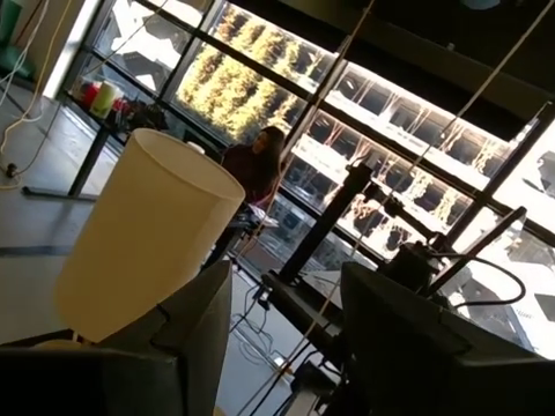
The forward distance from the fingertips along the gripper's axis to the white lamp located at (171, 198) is 28.6 cm.
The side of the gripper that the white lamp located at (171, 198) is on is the left.
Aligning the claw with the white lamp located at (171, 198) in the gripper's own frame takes 9.6 cm to the left and 6.8 cm down.
